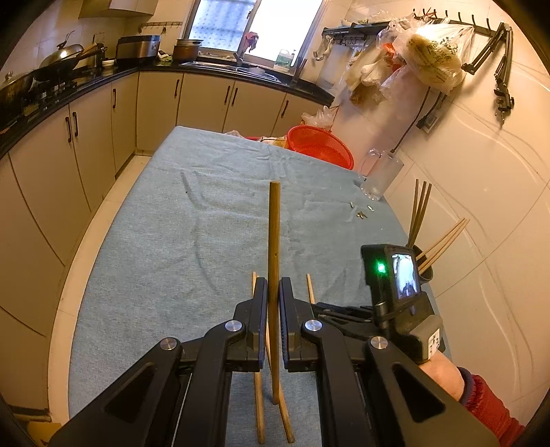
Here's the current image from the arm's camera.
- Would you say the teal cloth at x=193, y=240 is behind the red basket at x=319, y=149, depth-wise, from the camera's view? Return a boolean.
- False
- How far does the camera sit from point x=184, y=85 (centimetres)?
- 111.3 centimetres.
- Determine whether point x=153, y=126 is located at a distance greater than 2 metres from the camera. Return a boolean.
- False
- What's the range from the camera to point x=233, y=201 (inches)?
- 15.3 inches.
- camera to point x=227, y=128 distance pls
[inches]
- 55.9 inches.
